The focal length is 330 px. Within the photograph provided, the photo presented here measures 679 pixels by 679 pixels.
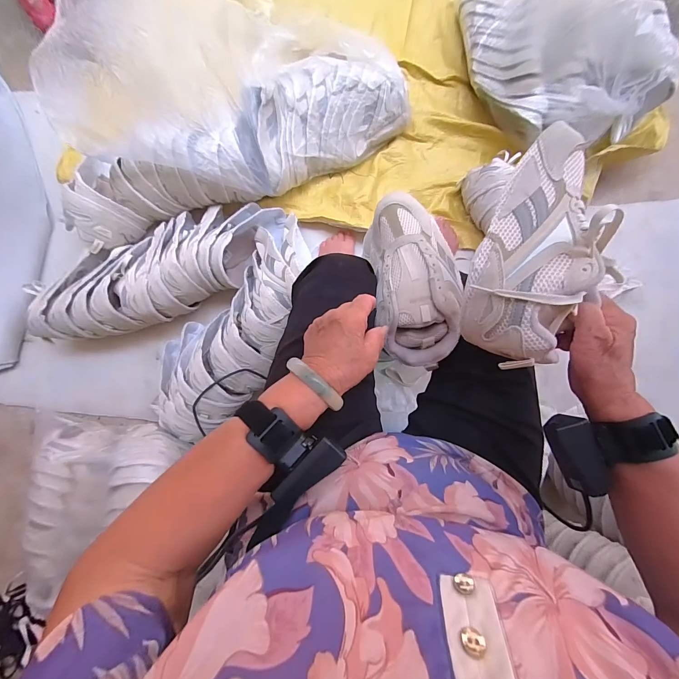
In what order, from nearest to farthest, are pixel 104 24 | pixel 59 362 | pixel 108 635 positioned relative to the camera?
pixel 108 635 → pixel 104 24 → pixel 59 362

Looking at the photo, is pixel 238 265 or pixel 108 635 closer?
pixel 108 635

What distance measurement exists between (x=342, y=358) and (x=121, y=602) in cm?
21.5

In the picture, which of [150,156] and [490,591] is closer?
[490,591]

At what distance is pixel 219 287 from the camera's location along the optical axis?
0.753 metres

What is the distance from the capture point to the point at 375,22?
2.995ft

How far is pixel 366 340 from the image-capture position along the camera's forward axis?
33.3 cm

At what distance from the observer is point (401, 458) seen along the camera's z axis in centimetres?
33.3

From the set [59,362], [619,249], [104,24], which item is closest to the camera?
[104,24]

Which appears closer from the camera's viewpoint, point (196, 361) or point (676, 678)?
point (676, 678)

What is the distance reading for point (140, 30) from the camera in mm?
679

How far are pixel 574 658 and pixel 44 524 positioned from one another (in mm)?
851

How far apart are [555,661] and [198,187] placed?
33.96 inches

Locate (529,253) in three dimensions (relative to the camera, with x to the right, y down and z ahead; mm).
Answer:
(162, -73, 269)

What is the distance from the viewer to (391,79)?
76.9 centimetres

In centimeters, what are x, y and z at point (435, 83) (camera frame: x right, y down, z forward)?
(26.9, -70.8, 89.7)

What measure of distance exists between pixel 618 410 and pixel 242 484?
325mm

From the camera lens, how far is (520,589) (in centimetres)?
19.9

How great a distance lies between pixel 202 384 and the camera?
25.83 inches

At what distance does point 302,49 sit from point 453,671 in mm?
1074

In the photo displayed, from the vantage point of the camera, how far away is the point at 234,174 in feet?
2.340

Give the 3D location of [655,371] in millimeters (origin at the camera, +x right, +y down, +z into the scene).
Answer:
(1158, 117, 1129)

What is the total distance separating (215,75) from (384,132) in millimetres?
390
